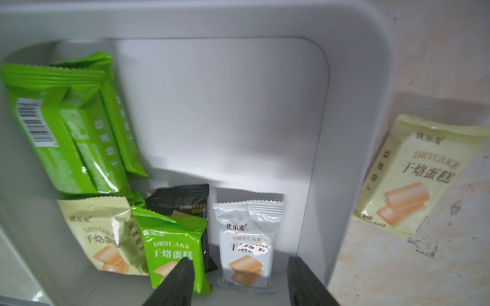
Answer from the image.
Suppose the small green packet at (172, 239) got nudged directly away from the white packet at (246, 239). Would it move to the left or right in the image? Answer: Left.
Seen from the camera, would moving rightward make the gripper's sideways miss of the black packet at (180, 198) worse? Answer: Yes.
